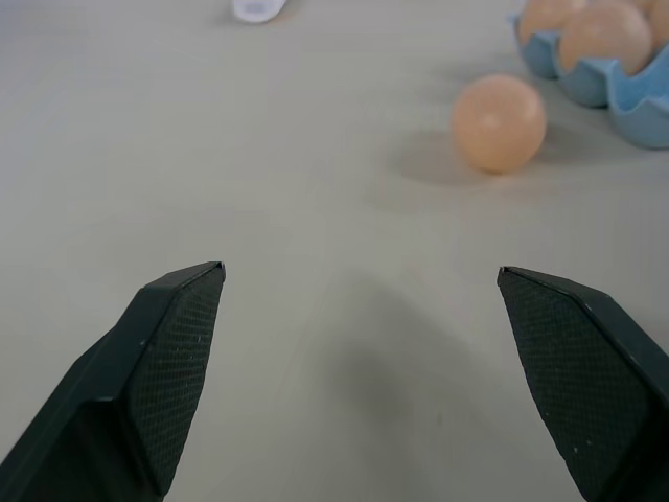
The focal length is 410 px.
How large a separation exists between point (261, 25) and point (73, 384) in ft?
1.299

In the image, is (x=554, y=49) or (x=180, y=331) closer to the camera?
(x=180, y=331)

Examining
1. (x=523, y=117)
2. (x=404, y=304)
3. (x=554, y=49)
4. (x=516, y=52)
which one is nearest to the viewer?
(x=404, y=304)

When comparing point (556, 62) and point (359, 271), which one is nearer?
point (359, 271)

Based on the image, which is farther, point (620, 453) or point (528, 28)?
point (528, 28)

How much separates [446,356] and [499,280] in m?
0.024

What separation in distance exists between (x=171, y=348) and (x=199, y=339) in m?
0.012

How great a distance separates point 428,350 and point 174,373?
6.8 cm

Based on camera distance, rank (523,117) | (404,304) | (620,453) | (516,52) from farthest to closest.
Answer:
(516,52) > (523,117) > (404,304) > (620,453)

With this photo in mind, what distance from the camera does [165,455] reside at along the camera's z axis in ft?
0.220

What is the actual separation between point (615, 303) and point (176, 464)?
0.273 ft

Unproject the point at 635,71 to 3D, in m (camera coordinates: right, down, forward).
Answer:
(0.141, -0.085, 0.191)

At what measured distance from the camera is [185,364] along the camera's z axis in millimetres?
75

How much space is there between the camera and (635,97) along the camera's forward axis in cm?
18.9

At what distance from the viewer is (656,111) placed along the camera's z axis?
0.178 metres

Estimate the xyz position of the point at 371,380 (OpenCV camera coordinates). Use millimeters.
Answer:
(9, 33, 105)

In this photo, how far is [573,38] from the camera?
204mm

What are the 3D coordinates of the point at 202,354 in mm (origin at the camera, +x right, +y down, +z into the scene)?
(-27, 21, 83)

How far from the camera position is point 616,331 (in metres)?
0.067

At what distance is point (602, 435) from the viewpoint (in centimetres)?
6.5

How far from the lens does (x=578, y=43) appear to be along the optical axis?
0.203 m

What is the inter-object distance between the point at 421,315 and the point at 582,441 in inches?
2.37

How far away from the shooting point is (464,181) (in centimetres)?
18.1
